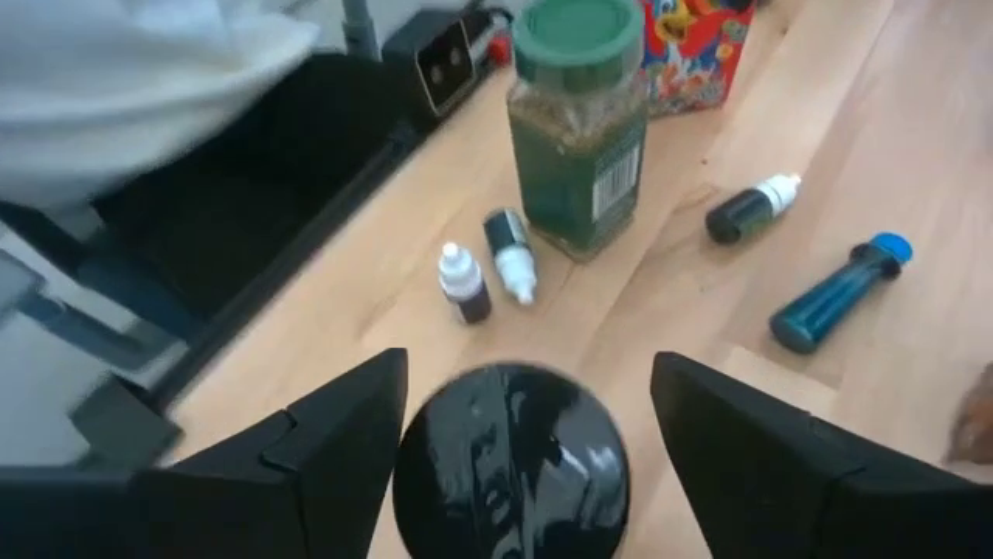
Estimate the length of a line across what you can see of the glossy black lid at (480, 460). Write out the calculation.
Physical span ≈ 4.3 cm
Edges: (396, 460), (627, 460)
Apparent span = 627 - 396 = 231 px
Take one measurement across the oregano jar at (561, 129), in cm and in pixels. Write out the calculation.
Physical span ≈ 5.2 cm
Edges: (511, 129), (644, 129)
Apparent span = 644 - 511 = 133 px
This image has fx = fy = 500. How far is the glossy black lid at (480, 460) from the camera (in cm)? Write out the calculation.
Distance = focal length * physical span / apparent span = 500 * 4.3 / 231 = 9.3 cm
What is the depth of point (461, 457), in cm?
9.3
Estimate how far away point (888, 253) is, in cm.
20.2
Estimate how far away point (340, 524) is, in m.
0.073
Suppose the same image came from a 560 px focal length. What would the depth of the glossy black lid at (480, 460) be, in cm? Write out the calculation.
Distance = focal length * physical span / apparent span = 560 * 4.3 / 231 = 10.4 cm
